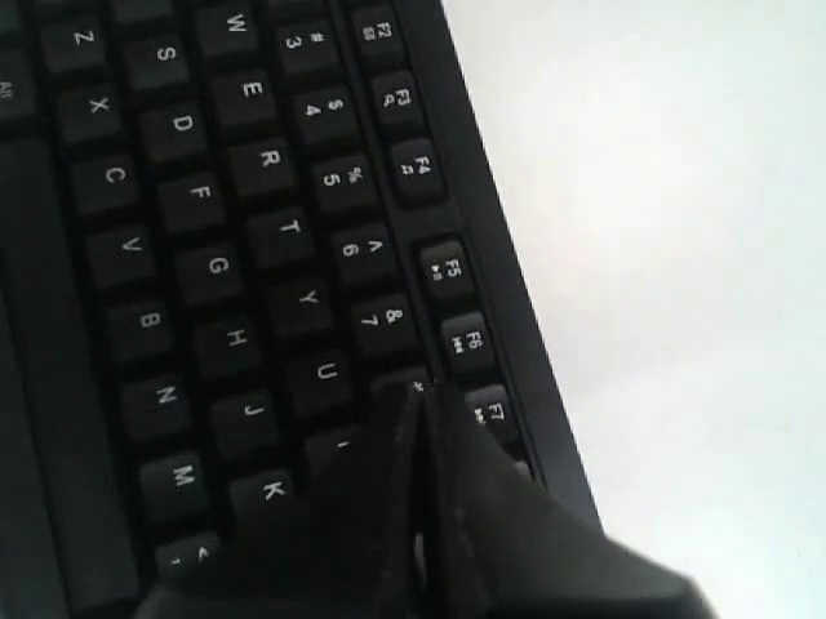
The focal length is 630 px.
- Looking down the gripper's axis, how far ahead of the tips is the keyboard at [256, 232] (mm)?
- 51 mm
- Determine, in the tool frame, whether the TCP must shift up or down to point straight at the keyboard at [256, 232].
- Up
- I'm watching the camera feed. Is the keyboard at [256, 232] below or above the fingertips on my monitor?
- Above
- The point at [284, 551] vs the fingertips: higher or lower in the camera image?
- Lower
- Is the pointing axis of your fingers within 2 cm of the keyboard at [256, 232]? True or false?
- False
